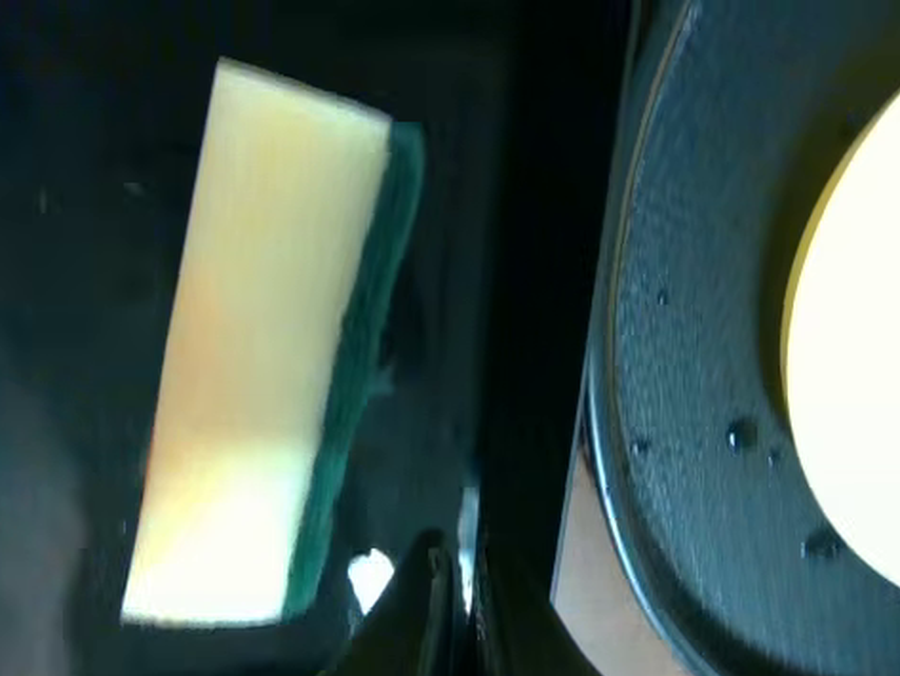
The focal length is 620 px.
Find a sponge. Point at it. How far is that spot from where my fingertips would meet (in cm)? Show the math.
Where the fingertips would meet: pixel (457, 563), depth ≈ 9.5 cm
Sponge: pixel (313, 164), depth ≈ 14.3 cm
Forward = object depth - fingertip depth = 14.3 - 9.5 = 4.8 cm
Right of the fingertips ≈ -3.4 cm
Down from the fingertips ≈ -7.5 cm
Distance = sqrt(forward^2 + right^2 + down^2) = sqrt(4.8^2 + (-3.4)^2 + (-7.5)^2) = 9.5 cm
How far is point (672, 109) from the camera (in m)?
0.157
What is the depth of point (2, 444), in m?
0.142
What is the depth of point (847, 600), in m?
0.222
